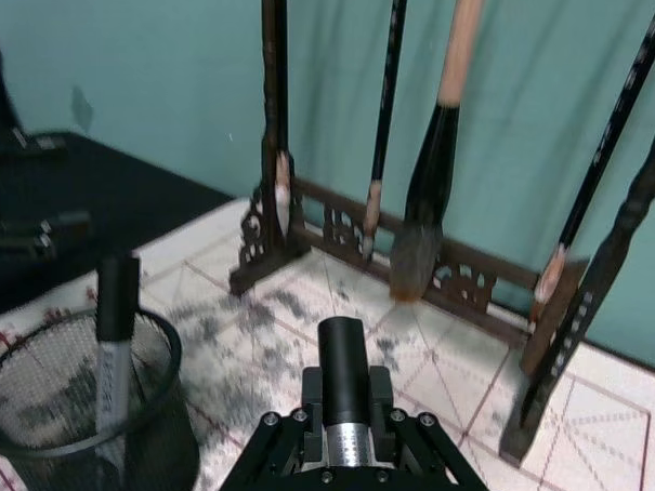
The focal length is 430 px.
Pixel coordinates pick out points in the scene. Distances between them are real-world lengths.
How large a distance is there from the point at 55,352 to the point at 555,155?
0.370 m

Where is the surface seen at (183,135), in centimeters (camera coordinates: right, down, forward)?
(-19.3, -14.8, 57.0)

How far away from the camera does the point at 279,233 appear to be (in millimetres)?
397

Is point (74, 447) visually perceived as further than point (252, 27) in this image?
No

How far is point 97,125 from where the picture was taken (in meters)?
0.670

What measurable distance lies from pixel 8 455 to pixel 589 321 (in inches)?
11.39

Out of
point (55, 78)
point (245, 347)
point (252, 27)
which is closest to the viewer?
point (245, 347)

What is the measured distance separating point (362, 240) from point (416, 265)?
0.071 meters

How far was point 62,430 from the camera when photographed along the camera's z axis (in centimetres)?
25.7

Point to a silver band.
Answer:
(348,446)

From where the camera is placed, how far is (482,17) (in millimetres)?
318

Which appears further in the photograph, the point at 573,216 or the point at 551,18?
the point at 551,18

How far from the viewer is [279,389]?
308 millimetres

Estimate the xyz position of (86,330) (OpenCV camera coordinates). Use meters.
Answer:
(-0.140, 0.049, 0.244)

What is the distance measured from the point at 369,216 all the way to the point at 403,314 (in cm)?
11.8

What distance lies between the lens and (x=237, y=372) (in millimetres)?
320

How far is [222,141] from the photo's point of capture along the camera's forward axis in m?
0.534

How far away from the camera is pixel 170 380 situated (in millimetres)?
198
